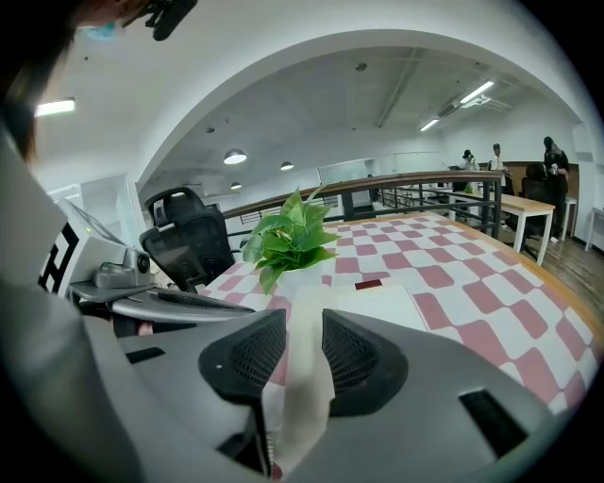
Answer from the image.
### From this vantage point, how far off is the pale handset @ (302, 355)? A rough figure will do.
0.1m

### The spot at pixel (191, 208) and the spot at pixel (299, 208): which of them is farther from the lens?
The spot at pixel (191, 208)

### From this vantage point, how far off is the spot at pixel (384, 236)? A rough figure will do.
0.5m

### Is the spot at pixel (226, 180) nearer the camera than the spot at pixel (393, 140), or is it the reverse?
The spot at pixel (393, 140)

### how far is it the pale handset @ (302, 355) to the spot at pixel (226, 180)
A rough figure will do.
7.4m

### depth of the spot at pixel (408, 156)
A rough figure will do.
4.6m

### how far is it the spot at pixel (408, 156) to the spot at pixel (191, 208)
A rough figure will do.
7.3m

